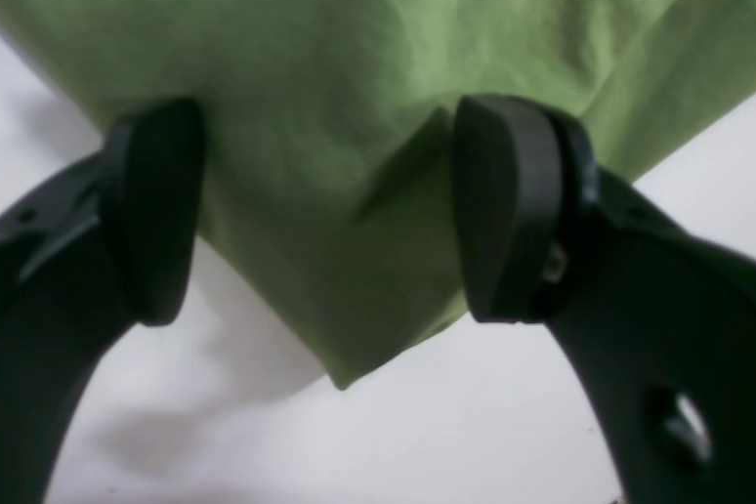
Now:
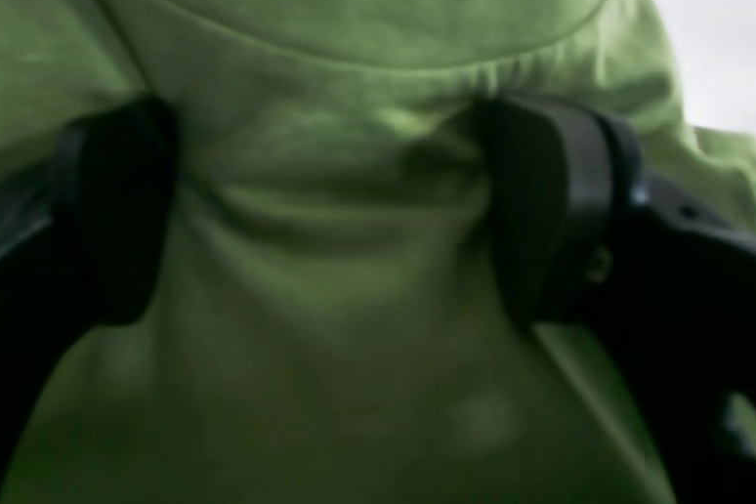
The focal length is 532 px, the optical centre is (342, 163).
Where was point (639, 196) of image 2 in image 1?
on the gripper
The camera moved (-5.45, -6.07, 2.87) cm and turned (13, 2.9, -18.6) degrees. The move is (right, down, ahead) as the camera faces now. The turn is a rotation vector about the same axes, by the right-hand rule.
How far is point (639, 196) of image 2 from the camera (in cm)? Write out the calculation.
Same point in image 1: it moves with the camera, so can't triangulate
Estimated depth ≈ 7.1 cm
